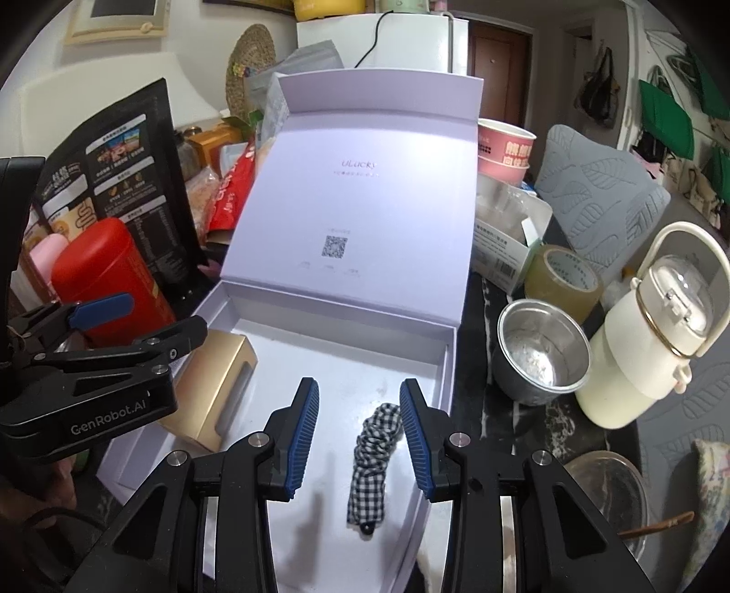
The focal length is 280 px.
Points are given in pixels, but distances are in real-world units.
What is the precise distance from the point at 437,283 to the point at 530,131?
11.600ft

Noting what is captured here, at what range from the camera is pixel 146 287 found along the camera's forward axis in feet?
0.72

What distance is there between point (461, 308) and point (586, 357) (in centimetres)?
12.6

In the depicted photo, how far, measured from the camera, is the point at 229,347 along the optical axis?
215 millimetres

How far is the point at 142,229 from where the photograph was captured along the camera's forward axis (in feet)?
0.78

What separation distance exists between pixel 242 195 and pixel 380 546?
1.119 feet

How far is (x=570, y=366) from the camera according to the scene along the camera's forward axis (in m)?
0.20

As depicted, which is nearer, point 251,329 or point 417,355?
point 417,355

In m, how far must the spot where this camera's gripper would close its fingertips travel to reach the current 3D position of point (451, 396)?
0.07

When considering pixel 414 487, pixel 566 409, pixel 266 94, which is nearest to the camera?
pixel 414 487

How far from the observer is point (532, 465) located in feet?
0.20

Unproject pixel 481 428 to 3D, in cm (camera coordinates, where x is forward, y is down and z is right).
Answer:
(20.3, 9.7, 10.1)

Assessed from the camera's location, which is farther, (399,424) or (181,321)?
(399,424)

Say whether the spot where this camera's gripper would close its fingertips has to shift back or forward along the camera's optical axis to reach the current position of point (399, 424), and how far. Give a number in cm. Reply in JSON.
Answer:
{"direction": "forward", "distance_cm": 5.5}

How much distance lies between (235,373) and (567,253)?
40.3cm

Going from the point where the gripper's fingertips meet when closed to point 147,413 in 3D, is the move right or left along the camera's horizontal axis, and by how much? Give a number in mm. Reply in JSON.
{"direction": "left", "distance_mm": 93}

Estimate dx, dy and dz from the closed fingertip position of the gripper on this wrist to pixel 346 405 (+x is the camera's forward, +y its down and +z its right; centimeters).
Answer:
(9.0, 4.0, -1.2)

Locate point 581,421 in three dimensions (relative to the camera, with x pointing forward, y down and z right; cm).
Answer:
(19.1, 10.5, 21.2)

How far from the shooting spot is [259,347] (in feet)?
0.85

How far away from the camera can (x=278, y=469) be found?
70 mm

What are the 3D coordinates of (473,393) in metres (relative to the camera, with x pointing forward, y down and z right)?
(0.225, 0.073, 0.100)

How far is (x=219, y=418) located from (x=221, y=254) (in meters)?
0.18

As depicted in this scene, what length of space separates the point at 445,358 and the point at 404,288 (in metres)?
0.06

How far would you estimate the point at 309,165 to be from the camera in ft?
0.82

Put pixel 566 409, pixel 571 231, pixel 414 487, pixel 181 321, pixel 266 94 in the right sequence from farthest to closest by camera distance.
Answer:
pixel 571 231 > pixel 266 94 > pixel 566 409 > pixel 414 487 > pixel 181 321

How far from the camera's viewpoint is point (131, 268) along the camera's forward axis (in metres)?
0.19

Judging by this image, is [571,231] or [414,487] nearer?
[414,487]
